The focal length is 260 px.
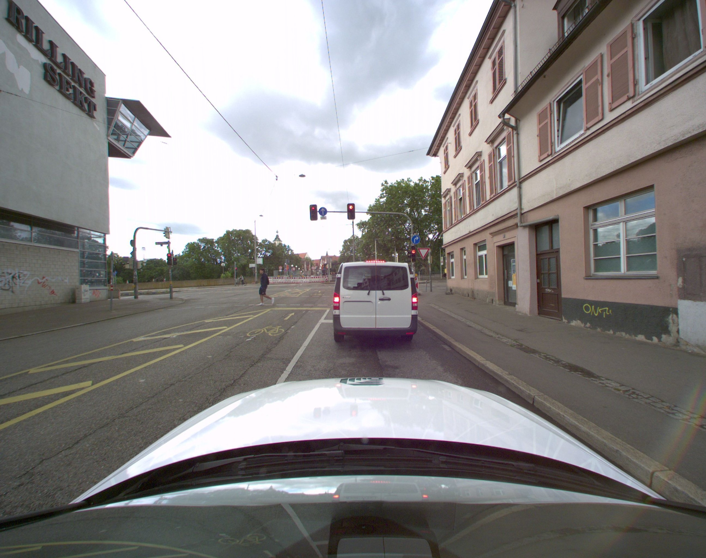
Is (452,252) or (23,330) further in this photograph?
(452,252)

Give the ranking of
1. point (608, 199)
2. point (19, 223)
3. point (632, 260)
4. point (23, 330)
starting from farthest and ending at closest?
1. point (19, 223)
2. point (23, 330)
3. point (608, 199)
4. point (632, 260)

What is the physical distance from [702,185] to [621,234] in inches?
66.5

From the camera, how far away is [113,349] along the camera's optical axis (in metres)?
5.72

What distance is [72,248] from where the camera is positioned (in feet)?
54.3

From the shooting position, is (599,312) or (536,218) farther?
(536,218)

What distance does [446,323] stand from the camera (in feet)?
25.4

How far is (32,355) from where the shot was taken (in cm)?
553

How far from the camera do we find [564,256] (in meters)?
7.50

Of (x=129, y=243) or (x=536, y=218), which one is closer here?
(x=536, y=218)

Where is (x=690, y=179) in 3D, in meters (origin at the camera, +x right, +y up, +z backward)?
(5.85, 1.71, -4.64)

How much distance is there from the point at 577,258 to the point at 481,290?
20.0 ft

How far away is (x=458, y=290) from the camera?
16.7 meters

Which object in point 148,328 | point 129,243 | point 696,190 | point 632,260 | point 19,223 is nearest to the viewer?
point 696,190

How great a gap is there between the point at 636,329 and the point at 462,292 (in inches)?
403

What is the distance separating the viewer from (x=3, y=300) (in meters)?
12.5

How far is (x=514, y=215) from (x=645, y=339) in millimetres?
5578

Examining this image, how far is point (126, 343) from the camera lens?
618 cm

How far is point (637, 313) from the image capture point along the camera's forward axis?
18.3ft

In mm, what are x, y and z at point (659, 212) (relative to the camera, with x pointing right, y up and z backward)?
(5849, 1241, -5126)

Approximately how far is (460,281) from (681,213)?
1163 centimetres

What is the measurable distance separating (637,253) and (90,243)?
89.7ft

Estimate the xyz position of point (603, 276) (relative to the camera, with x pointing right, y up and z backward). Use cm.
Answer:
(602, 3, -647)
